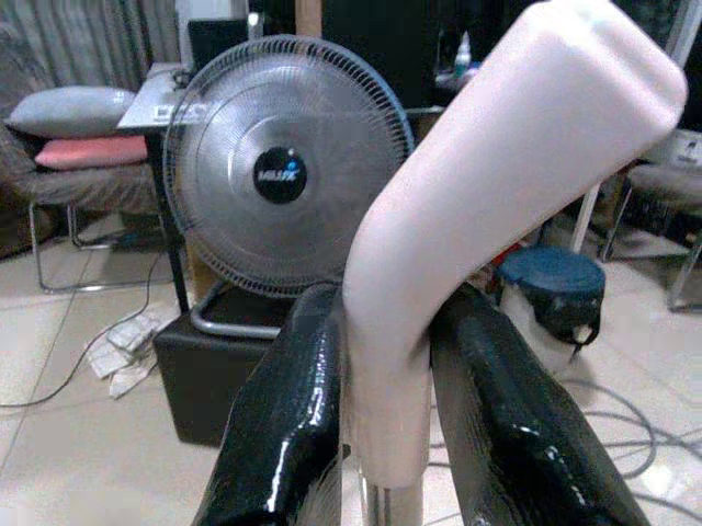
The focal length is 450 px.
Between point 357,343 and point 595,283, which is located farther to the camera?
point 595,283

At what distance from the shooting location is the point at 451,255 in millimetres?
73

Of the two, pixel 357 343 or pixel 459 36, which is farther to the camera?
pixel 459 36

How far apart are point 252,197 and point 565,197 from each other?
76.0 centimetres

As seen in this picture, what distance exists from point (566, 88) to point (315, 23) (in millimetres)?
1009

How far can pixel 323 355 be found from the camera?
0.07m

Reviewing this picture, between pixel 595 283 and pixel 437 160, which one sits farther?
pixel 595 283

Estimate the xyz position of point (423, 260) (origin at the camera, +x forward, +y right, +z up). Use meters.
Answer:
(0.074, 0.012, 0.000)

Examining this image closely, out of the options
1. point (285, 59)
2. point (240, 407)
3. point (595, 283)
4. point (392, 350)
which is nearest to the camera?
point (240, 407)

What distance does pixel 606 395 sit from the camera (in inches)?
46.55

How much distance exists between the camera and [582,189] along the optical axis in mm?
67

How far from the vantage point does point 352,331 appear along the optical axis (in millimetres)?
85

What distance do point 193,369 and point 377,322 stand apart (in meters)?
0.93

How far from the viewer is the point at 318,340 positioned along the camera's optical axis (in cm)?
7.3

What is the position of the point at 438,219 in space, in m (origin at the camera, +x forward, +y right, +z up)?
(0.071, 0.014, 0.006)

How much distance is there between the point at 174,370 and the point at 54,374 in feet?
1.87

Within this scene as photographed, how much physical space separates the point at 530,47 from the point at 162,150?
953mm

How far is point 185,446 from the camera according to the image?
3.406 feet

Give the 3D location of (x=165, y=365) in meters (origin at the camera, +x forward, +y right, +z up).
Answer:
(0.928, -0.389, -0.222)

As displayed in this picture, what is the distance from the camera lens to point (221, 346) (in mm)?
878

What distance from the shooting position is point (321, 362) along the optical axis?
68 millimetres

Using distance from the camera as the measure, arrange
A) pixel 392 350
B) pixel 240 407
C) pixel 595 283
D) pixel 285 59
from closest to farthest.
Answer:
pixel 240 407
pixel 392 350
pixel 285 59
pixel 595 283
